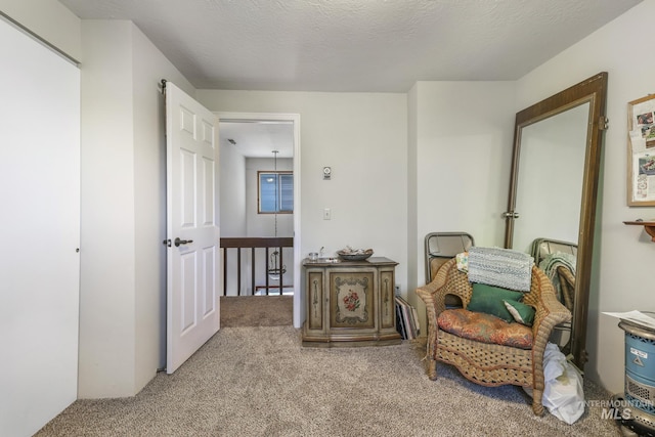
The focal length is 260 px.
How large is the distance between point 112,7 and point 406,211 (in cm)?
278

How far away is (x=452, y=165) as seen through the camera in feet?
8.52

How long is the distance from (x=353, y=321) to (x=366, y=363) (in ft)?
1.24

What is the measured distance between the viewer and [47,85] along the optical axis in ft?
4.88

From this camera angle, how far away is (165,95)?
196cm

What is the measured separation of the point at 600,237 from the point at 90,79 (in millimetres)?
3540

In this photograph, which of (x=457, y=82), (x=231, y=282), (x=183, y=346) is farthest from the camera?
(x=231, y=282)

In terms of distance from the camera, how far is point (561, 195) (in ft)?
6.64

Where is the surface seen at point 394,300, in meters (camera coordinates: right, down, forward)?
(0.62, 0.75, 2.43)

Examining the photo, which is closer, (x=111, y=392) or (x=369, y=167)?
(x=111, y=392)

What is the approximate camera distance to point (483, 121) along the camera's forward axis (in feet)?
8.52

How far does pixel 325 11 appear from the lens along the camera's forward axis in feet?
5.37

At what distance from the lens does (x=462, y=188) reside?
2602mm

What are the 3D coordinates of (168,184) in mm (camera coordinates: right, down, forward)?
(-1156, -245, 1922)

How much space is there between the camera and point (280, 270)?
12.5 feet

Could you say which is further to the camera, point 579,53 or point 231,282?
point 231,282

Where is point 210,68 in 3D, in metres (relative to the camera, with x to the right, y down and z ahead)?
(-1.02, -1.31, 2.31)

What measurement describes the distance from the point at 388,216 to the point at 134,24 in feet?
8.38

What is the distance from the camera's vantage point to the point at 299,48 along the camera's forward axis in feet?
6.64

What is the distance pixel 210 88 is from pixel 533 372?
3484 millimetres

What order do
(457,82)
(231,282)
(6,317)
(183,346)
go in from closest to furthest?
(6,317) < (183,346) < (457,82) < (231,282)

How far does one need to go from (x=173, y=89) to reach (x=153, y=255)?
4.01ft

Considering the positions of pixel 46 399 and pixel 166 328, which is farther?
pixel 166 328
